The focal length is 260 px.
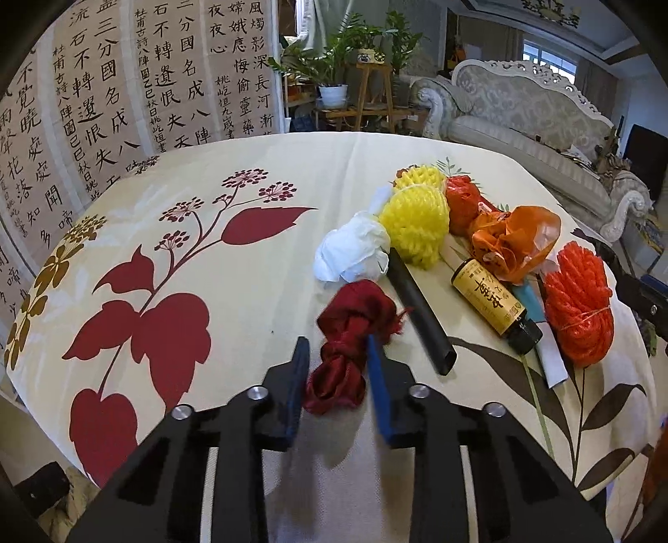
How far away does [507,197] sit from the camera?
260 millimetres

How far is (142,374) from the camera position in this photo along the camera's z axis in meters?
0.117

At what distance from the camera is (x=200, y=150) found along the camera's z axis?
38.0 cm

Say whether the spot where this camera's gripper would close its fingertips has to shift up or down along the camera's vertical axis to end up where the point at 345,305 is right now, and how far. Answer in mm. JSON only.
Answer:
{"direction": "up", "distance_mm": 23}

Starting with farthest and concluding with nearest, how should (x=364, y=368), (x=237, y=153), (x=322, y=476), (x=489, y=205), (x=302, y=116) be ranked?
(x=302, y=116), (x=237, y=153), (x=489, y=205), (x=364, y=368), (x=322, y=476)

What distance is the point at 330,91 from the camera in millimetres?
1060

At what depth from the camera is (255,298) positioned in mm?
159

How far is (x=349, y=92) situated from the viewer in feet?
3.705

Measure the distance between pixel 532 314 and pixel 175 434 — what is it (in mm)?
202

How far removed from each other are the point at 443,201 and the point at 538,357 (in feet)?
0.407

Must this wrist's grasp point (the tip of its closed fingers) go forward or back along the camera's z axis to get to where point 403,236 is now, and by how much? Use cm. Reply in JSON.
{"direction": "forward", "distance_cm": 3.0}

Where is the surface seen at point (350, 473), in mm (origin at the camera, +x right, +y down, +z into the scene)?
(6, 87, 92)

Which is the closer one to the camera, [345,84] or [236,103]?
[236,103]

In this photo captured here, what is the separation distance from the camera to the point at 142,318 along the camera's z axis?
0.144 m

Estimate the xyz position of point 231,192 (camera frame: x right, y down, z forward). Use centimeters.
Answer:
(-11.8, -9.9, 25.7)

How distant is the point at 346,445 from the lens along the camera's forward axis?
4.00 inches

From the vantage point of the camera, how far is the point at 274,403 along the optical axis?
0.246ft

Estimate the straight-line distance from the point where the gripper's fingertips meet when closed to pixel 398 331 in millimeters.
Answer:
38

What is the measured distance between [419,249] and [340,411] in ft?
0.356

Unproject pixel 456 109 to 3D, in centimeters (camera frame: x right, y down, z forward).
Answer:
(82.3, -117.8, 133.1)

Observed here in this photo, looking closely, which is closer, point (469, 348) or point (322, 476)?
point (322, 476)

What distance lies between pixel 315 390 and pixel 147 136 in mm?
994

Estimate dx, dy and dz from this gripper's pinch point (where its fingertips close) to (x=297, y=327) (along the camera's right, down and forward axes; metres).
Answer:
(-0.023, -0.008, 0.015)

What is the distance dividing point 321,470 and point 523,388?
122 mm

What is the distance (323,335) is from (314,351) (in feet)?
0.035

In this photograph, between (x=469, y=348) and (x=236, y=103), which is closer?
(x=469, y=348)

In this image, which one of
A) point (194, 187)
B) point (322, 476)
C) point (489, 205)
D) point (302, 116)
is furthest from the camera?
point (302, 116)
